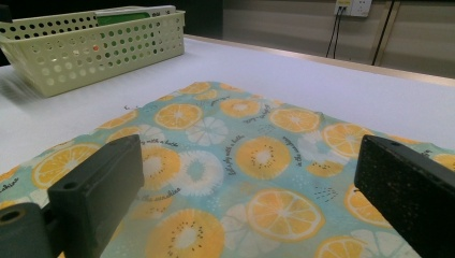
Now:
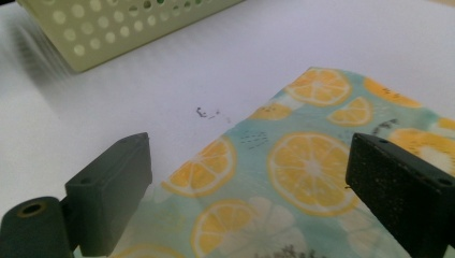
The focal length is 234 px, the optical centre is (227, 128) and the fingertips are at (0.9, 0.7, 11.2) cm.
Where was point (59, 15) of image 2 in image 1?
[41, 59]
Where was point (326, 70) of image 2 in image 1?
[202, 82]
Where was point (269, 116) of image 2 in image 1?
[162, 99]
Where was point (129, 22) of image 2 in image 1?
[86, 66]
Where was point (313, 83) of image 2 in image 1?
[192, 87]
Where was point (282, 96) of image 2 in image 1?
[173, 93]
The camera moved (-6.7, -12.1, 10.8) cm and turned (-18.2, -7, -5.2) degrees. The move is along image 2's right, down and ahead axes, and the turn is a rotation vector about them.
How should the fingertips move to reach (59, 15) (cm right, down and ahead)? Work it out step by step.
Match in image 1: (41, 59)
Lens distortion: small
Corrected for the turn = (41, 59) rotated by (18.2, 7, 5.2) degrees = (69, -40)
Disparity in y = -40 − 15 = -55 px
Pixels from centre = -40 − 128 = -168 px
Depth = (focal length × move down − pixels from centre × move ahead) ÷ disparity = (234 × (-12.1) − (-168) × 10.8) ÷ (-55) = (-2831.4 − (-1814.4)) ÷ (-55) = -1017 ÷ (-55) = 18.5 cm
Right of the camera = (x − centre x) × depth ÷ focal length = (59 − 227) × 18.5 ÷ 234 = -13.3 cm
Down from the camera = (y − centre y) × depth ÷ focal length = (15 − 128) × 18.5 ÷ 234 = -8.9 cm
Offset = (right, down, depth) − fingertips = (-13.3, -8.9, 18.5) − (0.9, 0.7, 11.2) = (-14.2, -9.6, 7.3) cm
Would closing now pinch that exact spot? no
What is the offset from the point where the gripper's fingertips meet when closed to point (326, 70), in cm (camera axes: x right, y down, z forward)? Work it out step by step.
Match in image 1: (202, 82)
Lens distortion: small
Corrected for the turn = (202, 82) rotated by (18.2, 7, 5.2) degrees = (238, -4)
Disparity in x = 238 − 326 = -88 px
Pixels from centre = 238 − 227 = 11 px
Depth = (focal length × move right − pixels from centre × move ahead) ÷ disparity = (234 × (-6.7) − 11 × 10.8) ÷ (-88) = (-1567.8 − 118.8) ÷ (-88) = -1686.6 ÷ (-88) = 19.2 cm
Right of the camera = (x − centre x) × depth ÷ focal length = (326 − 227) × 19.2 ÷ 234 = 8.1 cm
Down from the camera = (y − centre y) × depth ÷ focal length = (70 − 128) × 19.2 ÷ 234 = -4.8 cm
Offset = (right, down, depth) − fingertips = (8.1, -4.8, 19.2) − (0.9, 0.7, 11.2) = (7.2, -5.5, 8.0) cm
Would closing now pinch that exact spot? no
